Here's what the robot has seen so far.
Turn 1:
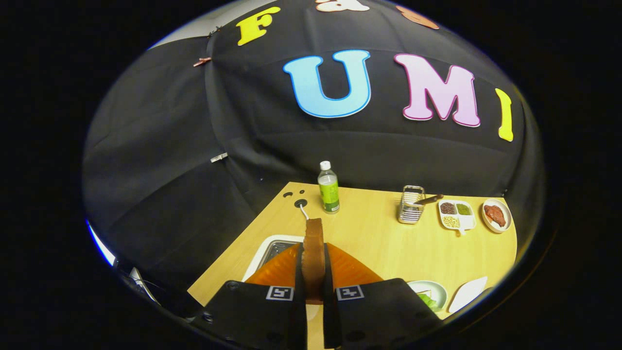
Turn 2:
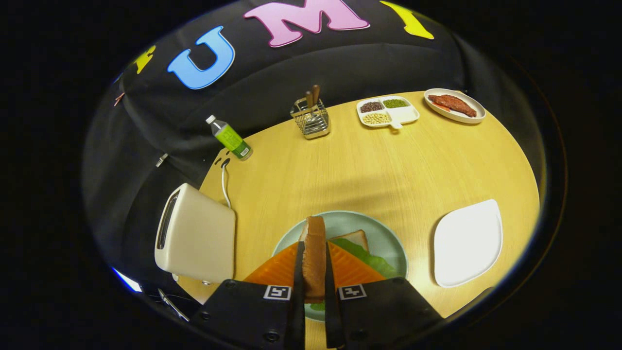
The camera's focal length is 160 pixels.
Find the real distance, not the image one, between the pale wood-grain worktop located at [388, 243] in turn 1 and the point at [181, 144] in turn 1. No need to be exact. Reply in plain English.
That's roughly 39 inches.
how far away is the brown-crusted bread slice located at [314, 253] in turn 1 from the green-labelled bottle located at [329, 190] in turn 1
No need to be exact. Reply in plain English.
Looks like 16 inches.
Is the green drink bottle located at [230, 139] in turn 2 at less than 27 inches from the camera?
Yes
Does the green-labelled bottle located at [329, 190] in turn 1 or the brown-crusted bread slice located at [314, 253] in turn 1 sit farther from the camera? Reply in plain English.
My answer is the green-labelled bottle.
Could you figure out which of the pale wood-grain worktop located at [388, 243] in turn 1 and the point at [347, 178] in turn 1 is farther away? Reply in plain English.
The point at [347, 178] in turn 1, it's more distant.
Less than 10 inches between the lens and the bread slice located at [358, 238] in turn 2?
Yes
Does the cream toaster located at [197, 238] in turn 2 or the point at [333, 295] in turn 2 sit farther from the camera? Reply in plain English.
The cream toaster located at [197, 238] in turn 2 is the farther one.
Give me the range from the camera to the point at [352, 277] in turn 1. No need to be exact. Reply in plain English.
3 inches.
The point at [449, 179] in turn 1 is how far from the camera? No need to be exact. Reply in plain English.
Looks like 20 inches.
